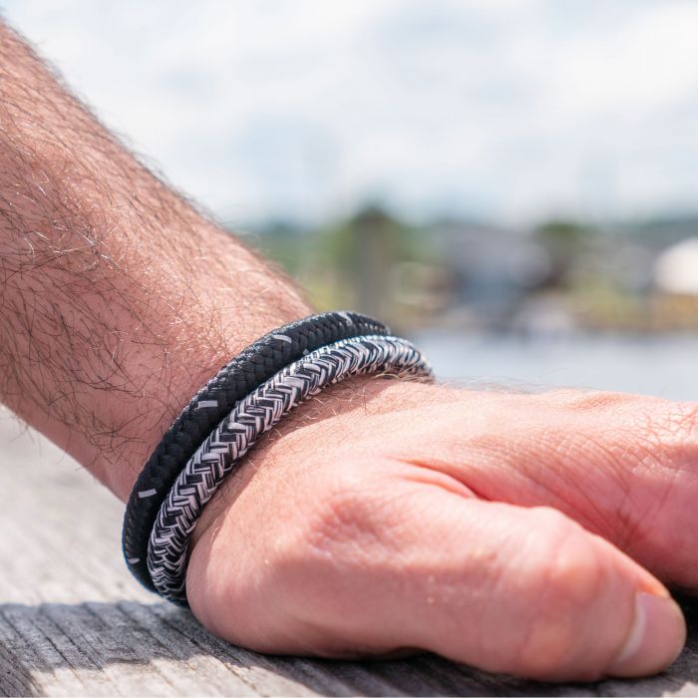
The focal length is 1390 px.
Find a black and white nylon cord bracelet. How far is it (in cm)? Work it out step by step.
Pixel: (249, 432)
Edge pixels: (148, 547), (379, 334)
Apparent span = √((379 - 148)² + (547 - 334)²) = 314 px
True span ≈ 5.8 cm
Distance from the camera = focal length · true span / apparent span = 1390 · 5.8 / 314 = 25.7 cm
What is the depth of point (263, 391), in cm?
25.6
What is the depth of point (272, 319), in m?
0.29
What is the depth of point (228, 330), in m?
0.28
